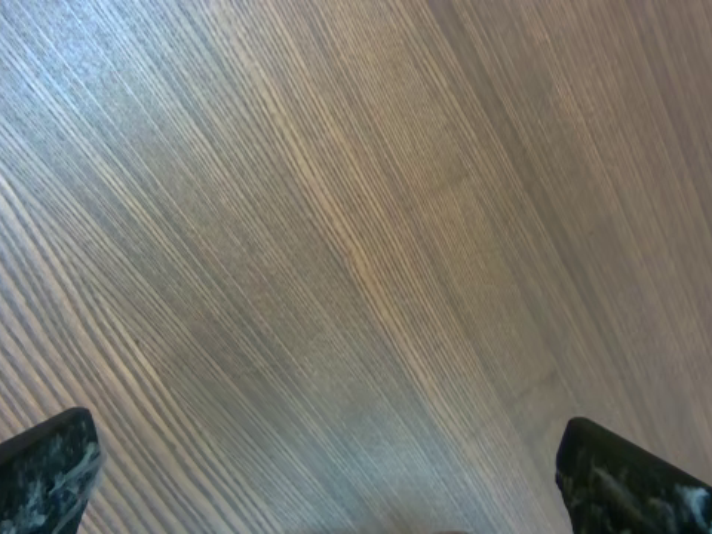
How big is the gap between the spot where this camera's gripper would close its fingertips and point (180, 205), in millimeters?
189

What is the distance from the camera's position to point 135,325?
247 mm

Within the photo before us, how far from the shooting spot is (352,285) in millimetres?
292

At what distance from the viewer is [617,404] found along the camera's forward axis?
39.4 centimetres

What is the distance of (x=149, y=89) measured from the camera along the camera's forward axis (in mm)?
237

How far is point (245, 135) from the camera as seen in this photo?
0.26 meters

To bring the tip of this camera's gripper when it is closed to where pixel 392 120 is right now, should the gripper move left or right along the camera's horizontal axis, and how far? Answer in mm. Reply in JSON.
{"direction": "right", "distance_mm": 27}

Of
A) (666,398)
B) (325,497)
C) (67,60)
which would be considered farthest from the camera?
(666,398)

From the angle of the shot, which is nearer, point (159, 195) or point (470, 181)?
point (159, 195)

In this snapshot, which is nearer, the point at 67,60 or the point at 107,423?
the point at 67,60

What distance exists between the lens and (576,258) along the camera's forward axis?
0.36 m

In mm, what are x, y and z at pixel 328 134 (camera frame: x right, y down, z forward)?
(-16, -76, 275)

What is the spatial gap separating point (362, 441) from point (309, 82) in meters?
0.22

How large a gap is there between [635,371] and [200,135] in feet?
1.23

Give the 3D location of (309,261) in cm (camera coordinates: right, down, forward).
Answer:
(-2.8, -0.3, 28.0)

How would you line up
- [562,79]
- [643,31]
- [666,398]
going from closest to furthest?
[562,79] < [643,31] < [666,398]

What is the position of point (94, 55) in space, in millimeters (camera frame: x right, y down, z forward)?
(-127, -102, 226)

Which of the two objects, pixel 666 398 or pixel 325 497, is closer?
pixel 325 497

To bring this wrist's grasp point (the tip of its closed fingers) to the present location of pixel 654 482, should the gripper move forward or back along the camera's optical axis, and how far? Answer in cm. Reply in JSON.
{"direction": "back", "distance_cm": 2.4}

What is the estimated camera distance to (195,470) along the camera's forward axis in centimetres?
26.9

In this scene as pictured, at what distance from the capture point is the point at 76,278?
234mm

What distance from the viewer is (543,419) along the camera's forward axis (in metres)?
0.36

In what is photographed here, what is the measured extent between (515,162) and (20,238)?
0.29m

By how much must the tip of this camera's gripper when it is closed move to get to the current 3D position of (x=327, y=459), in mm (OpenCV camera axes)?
(-13, 86, 205)

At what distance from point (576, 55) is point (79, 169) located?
1.055 feet

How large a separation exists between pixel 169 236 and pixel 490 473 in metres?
0.28

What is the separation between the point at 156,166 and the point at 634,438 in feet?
1.37
